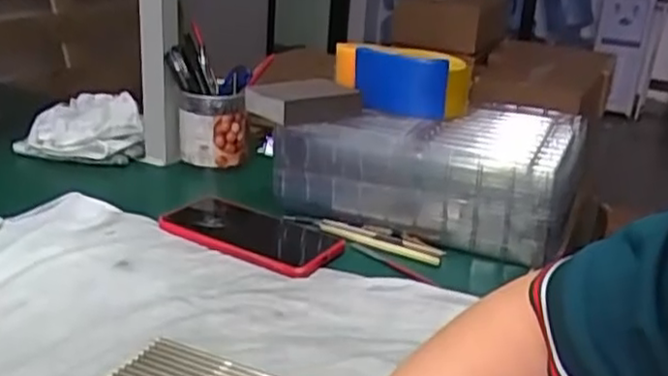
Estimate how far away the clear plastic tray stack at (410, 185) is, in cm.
74.9
